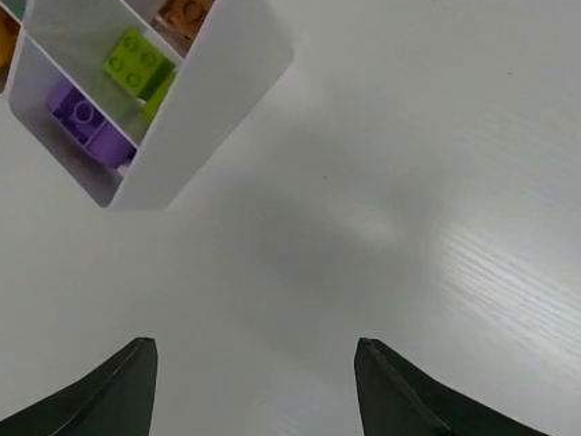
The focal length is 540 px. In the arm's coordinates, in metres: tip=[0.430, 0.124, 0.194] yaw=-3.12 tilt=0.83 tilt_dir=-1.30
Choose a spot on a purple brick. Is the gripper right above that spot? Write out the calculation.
Purple brick: at (69, 105)
Going straight down, the gripper lands at: (339, 285)
Error right in the image ≈ -0.161 m
Error up in the image ≈ 0.111 m
Image right, in the arm's axes = (cos(yaw), sin(yaw)) = (cos(-3.12), sin(-3.12)) = (-1.000, -0.022)
Image up, in the arm's axes = (-sin(yaw), cos(yaw)) = (0.022, -1.000)
Move = error right × image right + error up × image up = -0.161 × (-1.000, -0.022) + 0.111 × (0.022, -1.000) = (0.163, -0.107) m
Goal = tip + move = (0.430, 0.124) + (0.163, -0.107) = (0.593, 0.017) m
Length of the move = √(0.163² + (-0.107)²) = 0.195 m
Lined up (within 0.02 m)? 0.195 ≥ 0.02, so no
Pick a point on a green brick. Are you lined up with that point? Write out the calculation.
Green brick: at (136, 62)
Going straight down, the gripper lands at: (339, 285)
Error right in the image ≈ -0.130 m
Error up in the image ≈ 0.145 m
Image right, in the arm's axes = (cos(yaw), sin(yaw)) = (cos(-3.12), sin(-3.12)) = (-1.000, -0.022)
Image up, in the arm's axes = (-sin(yaw), cos(yaw)) = (0.022, -1.000)
Move = error right × image right + error up × image up = -0.130 × (-1.000, -0.022) + 0.145 × (0.022, -1.000) = (0.133, -0.142) m
Goal = tip + move = (0.430, 0.124) + (0.133, -0.142) = (0.563, -0.018) m
Length of the move = √(0.133² + (-0.142)²) = 0.195 m
Lined up (within 0.02 m)? 0.195 ≥ 0.02, so no
